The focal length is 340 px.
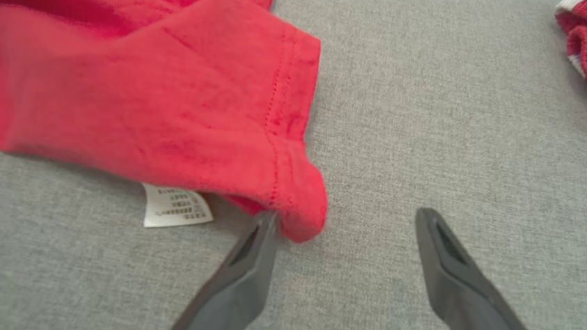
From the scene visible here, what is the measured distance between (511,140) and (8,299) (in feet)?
0.741

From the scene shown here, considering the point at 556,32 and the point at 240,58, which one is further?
the point at 556,32

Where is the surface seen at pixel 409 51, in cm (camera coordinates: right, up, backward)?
(7.0, 6.8, -20.4)

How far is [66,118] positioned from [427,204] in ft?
0.465

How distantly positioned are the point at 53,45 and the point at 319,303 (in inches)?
5.21

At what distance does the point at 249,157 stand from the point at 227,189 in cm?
1.2

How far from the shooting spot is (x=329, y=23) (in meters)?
0.215

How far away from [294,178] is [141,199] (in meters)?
0.067

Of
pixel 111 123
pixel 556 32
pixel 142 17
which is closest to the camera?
pixel 111 123

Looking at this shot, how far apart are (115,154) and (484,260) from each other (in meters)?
0.145

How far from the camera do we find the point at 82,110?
12.4 cm

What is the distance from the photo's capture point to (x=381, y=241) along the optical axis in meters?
0.135

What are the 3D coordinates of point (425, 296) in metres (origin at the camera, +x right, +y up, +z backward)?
(0.051, -0.051, -0.124)

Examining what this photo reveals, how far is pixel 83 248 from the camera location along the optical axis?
132 mm

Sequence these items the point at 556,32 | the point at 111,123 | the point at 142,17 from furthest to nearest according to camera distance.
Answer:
the point at 556,32, the point at 142,17, the point at 111,123

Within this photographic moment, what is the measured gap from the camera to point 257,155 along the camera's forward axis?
115mm

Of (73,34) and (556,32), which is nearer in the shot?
(73,34)

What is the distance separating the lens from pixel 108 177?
0.481 ft

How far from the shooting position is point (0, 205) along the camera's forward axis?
14.0cm

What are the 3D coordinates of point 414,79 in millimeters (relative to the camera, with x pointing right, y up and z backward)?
(68, 48, -190)

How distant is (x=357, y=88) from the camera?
18.2 centimetres

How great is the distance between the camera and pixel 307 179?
117mm

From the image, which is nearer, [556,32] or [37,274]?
[37,274]
